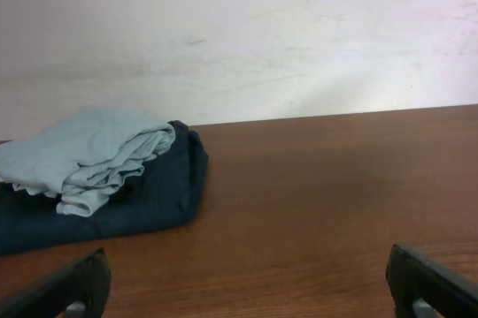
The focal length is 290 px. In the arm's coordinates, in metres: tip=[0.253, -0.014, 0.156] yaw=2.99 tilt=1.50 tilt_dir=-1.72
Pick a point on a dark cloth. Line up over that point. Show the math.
Dark cloth: at (151, 203)
Going straight down, the gripper lands: below the picture
Gap right in the picture ≈ -0.121 m
Gap up in the picture ≈ 0.196 m
Picture right, in the arm's axes = (cos(yaw), sin(yaw)) = (cos(2.99), sin(2.99)) = (-0.989, 0.151)
Picture up, in the arm's axes = (-sin(yaw), cos(yaw)) = (-0.151, -0.989)
Move = gap right * picture right + gap up * picture up = -0.121 * (-0.989, 0.151) + 0.196 * (-0.151, -0.989) = (0.090, -0.212) m
New position = tip + move = (0.253, -0.014) + (0.090, -0.212) = (0.343, -0.226) m
Distance to move = sqrt(0.090^2 + (-0.212)^2) = 0.230 m
Lined up before the move (within 0.02 m)? 0.230 >= 0.02, so no
